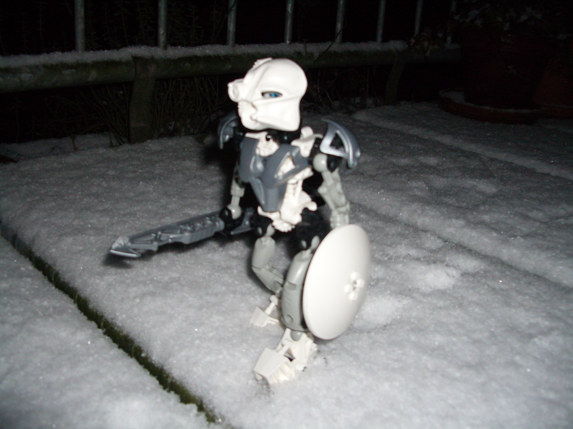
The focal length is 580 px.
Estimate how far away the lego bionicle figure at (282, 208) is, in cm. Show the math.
Edge pixels: (294, 61), (123, 257)
True span: about 15.5 cm
Apparent span = sqrt((294 - 123)^2 + (257 - 61)^2) = 260 px
Depth = focal length * true span / apparent span = 580 * 15.5 / 260 = 34.6 cm
